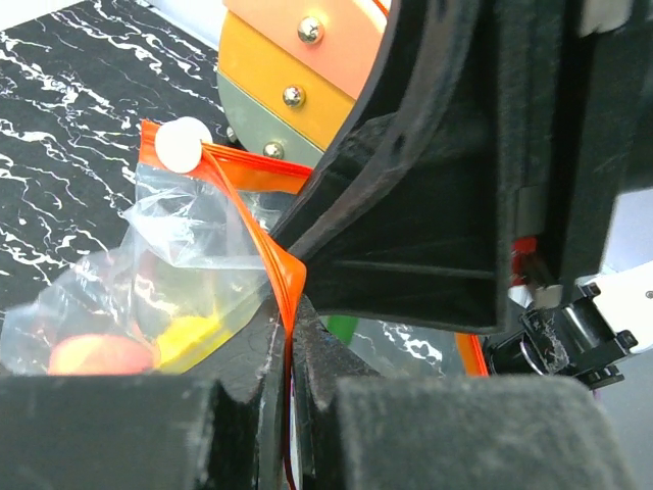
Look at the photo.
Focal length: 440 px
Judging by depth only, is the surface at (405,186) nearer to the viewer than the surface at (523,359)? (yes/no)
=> Yes.
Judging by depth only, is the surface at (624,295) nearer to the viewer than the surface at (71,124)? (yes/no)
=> Yes.
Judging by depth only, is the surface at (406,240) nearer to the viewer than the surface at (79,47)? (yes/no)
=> Yes.
